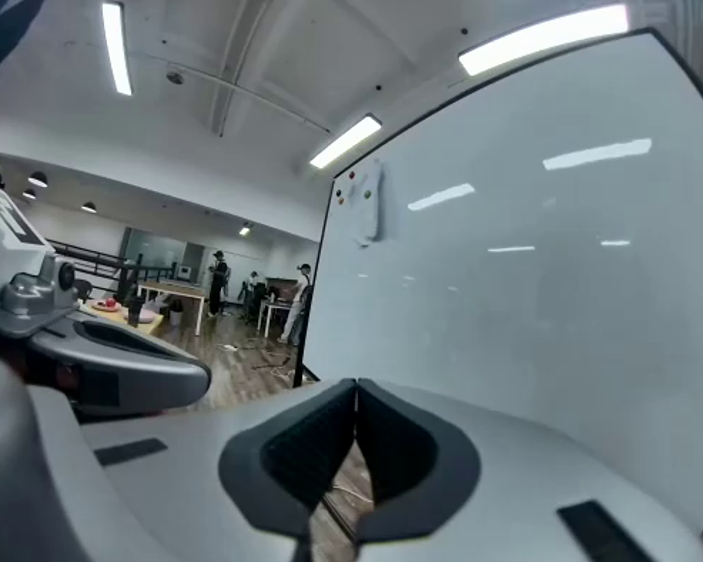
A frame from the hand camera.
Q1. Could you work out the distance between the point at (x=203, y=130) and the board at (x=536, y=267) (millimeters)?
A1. Around 4285 millimeters.

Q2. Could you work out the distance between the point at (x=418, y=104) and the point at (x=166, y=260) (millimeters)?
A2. Around 5721 millimeters.

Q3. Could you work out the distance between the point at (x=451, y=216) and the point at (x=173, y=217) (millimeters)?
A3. Around 5619 millimeters.

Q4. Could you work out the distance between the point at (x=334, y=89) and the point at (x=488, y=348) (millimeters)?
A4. Around 2880 millimeters.

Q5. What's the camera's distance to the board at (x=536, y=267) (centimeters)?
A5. Close to 27.9 centimeters.

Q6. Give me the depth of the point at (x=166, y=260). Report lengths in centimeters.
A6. 413.9 centimeters.

